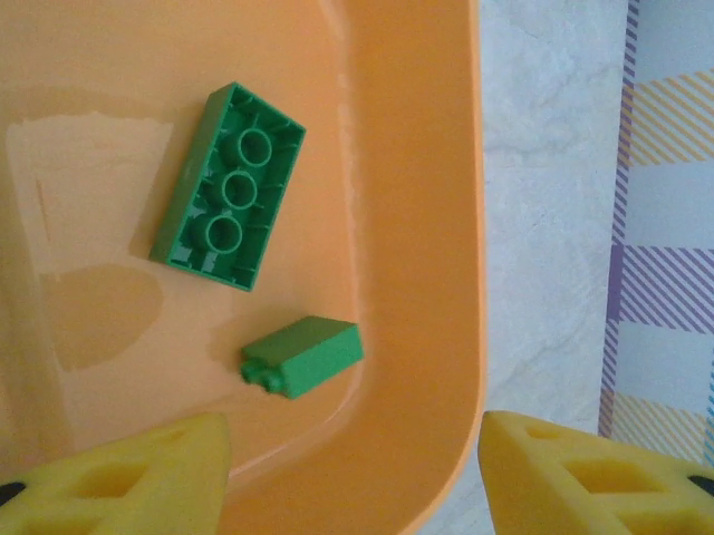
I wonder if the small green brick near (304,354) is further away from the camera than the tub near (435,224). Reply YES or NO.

NO.

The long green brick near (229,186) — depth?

15.3 cm.

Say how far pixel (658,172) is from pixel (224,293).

48.3 cm.

